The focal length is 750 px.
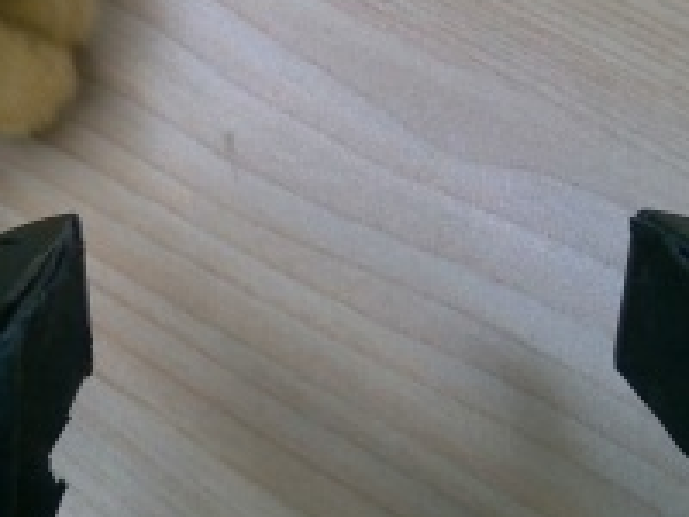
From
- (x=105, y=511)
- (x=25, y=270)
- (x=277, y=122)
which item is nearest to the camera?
(x=25, y=270)

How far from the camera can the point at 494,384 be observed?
0.424ft

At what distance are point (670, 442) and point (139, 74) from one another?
0.380ft

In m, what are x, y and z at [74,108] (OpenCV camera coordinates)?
(-0.053, -0.030, 0.142)

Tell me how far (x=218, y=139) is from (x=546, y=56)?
0.215 ft

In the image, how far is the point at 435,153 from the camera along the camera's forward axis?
0.460 feet

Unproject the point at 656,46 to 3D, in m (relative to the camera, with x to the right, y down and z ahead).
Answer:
(0.060, -0.041, 0.147)

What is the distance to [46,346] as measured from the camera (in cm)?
7.7

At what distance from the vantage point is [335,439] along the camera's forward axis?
4.95 inches

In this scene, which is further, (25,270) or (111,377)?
(111,377)

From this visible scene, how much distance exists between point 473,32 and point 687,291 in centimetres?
8.0

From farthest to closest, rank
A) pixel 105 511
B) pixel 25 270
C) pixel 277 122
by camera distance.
pixel 277 122
pixel 105 511
pixel 25 270

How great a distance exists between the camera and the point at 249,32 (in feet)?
0.485

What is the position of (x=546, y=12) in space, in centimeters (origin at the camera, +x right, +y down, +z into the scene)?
(4.0, -4.9, 15.0)

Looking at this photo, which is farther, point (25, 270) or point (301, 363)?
point (301, 363)

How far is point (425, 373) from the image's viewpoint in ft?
0.424

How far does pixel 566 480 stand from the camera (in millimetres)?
125

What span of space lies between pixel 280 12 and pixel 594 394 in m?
0.093

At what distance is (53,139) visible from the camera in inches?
5.53

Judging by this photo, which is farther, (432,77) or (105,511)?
(432,77)

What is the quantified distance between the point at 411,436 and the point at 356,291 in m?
0.026

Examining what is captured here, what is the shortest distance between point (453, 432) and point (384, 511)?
0.017m

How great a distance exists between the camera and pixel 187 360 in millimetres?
129
